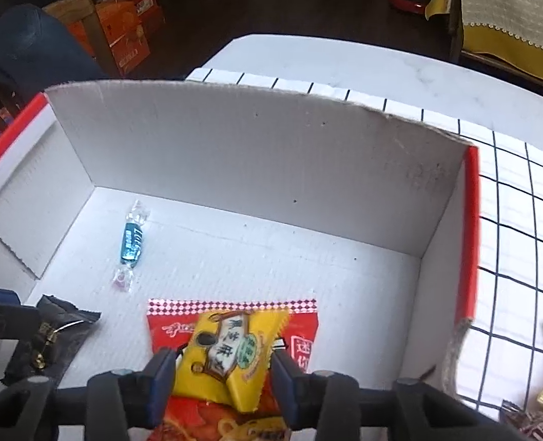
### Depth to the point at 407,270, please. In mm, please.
249

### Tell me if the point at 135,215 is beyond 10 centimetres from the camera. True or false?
true

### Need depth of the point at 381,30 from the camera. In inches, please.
75.6

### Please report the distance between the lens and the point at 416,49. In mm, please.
1784

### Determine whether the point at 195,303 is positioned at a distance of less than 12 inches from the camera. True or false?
true

